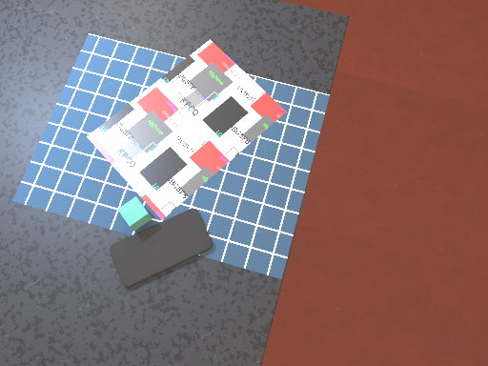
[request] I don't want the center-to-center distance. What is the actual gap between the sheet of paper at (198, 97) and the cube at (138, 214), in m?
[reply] 0.006
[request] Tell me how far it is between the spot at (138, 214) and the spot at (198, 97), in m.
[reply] 0.250
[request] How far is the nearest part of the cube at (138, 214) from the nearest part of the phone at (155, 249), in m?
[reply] 0.007
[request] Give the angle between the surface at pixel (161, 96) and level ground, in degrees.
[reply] 0
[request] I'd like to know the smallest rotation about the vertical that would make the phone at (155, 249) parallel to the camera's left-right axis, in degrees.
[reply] 25
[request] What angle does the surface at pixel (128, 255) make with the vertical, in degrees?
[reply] 90
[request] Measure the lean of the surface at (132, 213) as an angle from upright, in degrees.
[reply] 90
